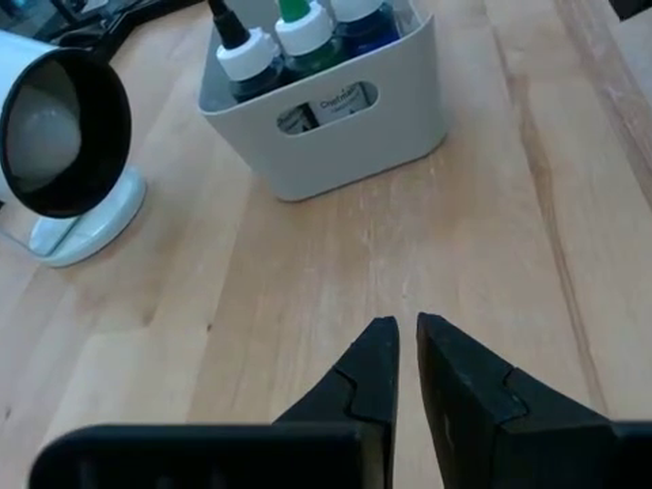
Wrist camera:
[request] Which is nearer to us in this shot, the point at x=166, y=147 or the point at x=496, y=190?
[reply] point at x=496, y=190
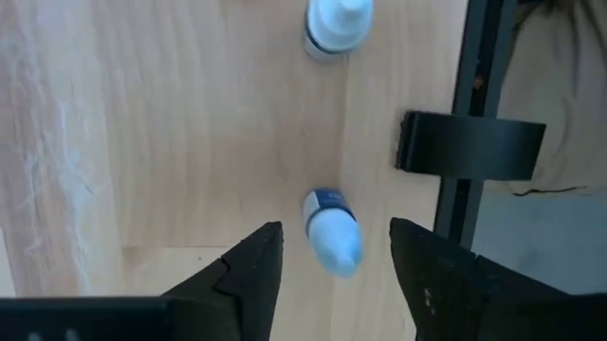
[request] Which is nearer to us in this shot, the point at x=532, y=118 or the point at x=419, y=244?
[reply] point at x=419, y=244
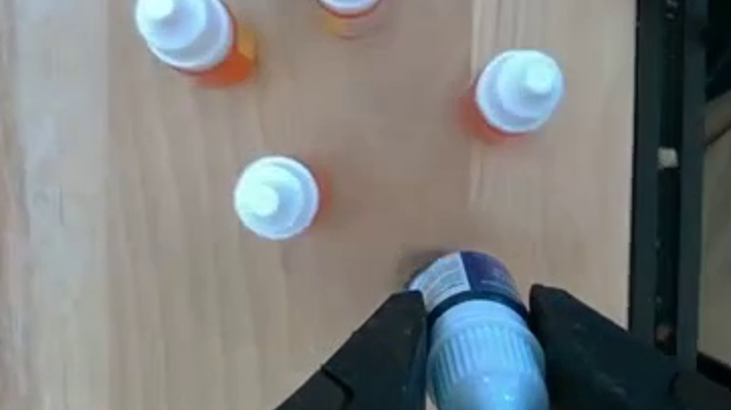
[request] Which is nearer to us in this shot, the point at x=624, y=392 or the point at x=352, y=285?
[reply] point at x=624, y=392
